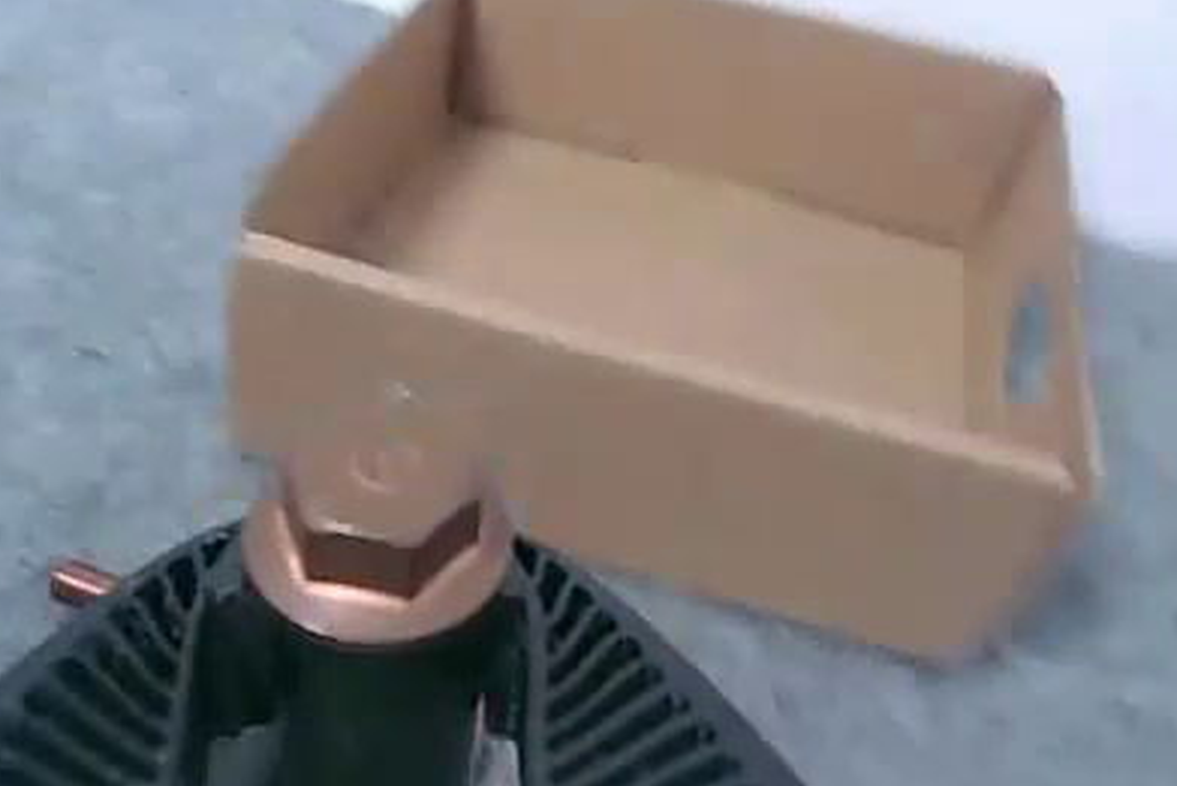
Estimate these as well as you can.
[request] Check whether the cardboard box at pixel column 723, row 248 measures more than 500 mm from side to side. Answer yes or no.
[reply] No.
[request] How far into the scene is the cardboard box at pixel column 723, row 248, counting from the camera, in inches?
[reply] 17.1 in.
